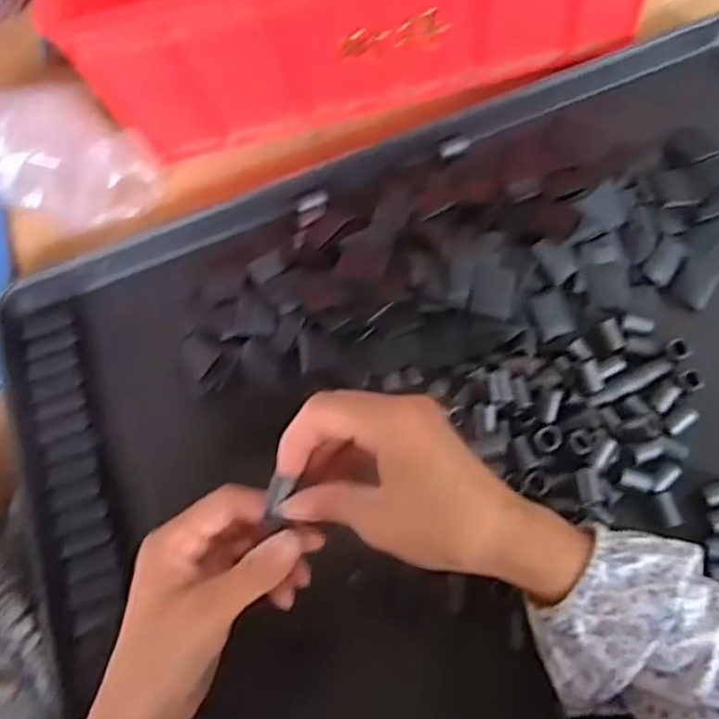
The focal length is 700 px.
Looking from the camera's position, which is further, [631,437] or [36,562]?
[36,562]

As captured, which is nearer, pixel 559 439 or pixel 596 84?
pixel 559 439

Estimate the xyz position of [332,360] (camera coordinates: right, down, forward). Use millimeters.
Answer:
(-15, -2, 460)

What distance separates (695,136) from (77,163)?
0.440 m

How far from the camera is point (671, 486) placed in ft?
1.313

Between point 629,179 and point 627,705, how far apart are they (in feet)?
1.041

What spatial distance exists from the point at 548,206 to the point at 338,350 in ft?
0.562

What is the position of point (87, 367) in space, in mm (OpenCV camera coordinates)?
(-178, 2, 498)

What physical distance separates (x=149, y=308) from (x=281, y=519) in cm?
20.1

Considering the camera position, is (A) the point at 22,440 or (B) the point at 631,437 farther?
(A) the point at 22,440

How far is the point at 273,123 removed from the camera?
532 mm

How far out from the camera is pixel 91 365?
498mm

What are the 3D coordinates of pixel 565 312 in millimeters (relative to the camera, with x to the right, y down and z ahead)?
(137, -33, 446)

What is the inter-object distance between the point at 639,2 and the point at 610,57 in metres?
0.047

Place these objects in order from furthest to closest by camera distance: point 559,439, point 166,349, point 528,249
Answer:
point 166,349 > point 528,249 > point 559,439

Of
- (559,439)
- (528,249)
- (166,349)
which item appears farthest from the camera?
(166,349)

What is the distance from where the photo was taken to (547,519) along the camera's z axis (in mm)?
337

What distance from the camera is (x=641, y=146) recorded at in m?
0.479

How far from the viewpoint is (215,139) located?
53.4cm

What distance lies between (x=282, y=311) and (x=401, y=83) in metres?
0.199

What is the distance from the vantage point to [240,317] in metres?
0.483

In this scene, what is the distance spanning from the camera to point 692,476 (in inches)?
15.92

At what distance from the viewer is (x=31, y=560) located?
17.69 inches
